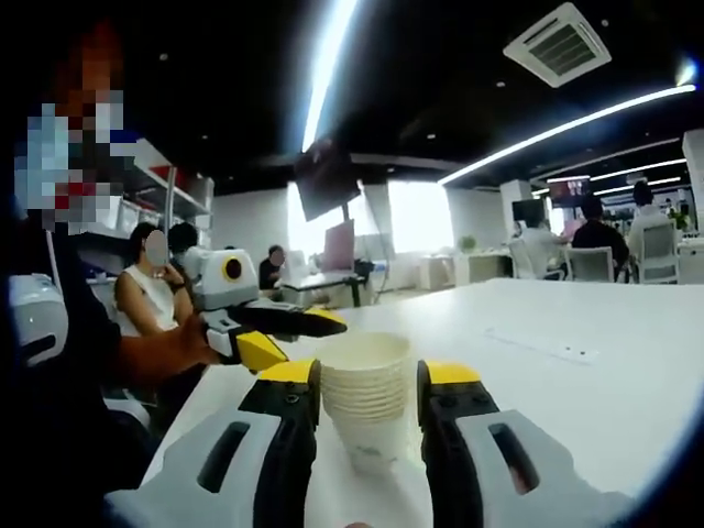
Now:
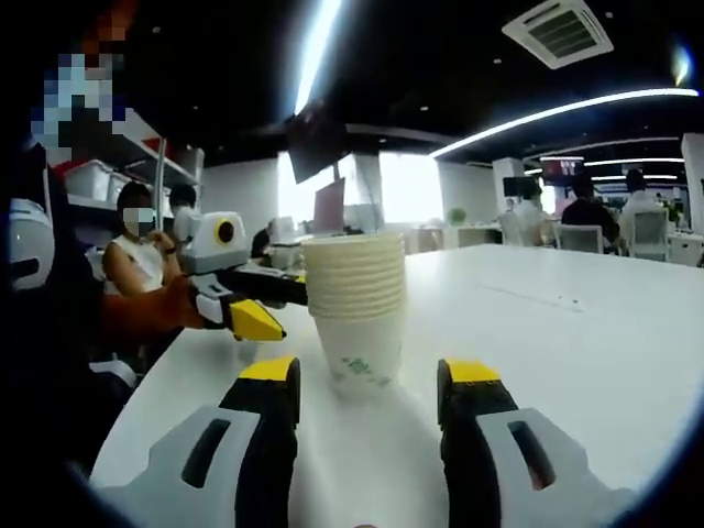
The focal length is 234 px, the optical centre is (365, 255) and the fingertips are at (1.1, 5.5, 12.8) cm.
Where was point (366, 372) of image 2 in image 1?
[377, 453]
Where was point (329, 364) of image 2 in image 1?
[344, 446]
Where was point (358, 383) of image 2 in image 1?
[369, 460]
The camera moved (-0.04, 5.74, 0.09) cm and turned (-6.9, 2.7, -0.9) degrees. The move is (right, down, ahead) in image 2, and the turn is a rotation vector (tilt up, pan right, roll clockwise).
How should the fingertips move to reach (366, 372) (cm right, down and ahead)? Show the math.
Match in image 1: (377, 453)
Lens distortion: too large to triangulate
Depth by eye ≈ 15.1 cm
Right of the camera ≈ 0.1 cm
Down from the camera ≈ 8.3 cm
Offset = (right, down, depth) − fingertips = (0.1, 8.3, 15.1) − (1.1, 5.5, 12.8) = (-1.0, 2.8, 2.3) cm
If I closed now, would that point be between the fingertips? no
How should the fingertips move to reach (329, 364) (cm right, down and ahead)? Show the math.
Match in image 1: (344, 446)
Lens distortion: too large to triangulate
Depth by eye ≈ 16.6 cm
Right of the camera ≈ -2.8 cm
Down from the camera ≈ 8.4 cm
Offset = (right, down, depth) − fingertips = (-2.8, 8.4, 16.6) − (1.1, 5.5, 12.8) = (-3.9, 2.9, 3.8) cm
If I closed now, would that point be between the fingertips? no
